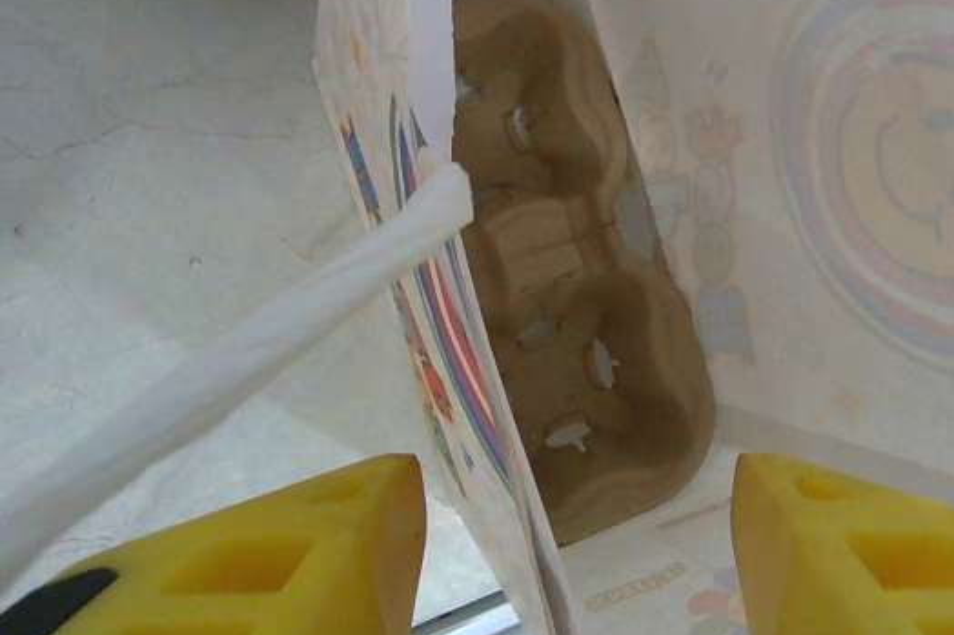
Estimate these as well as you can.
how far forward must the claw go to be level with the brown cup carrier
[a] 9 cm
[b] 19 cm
b
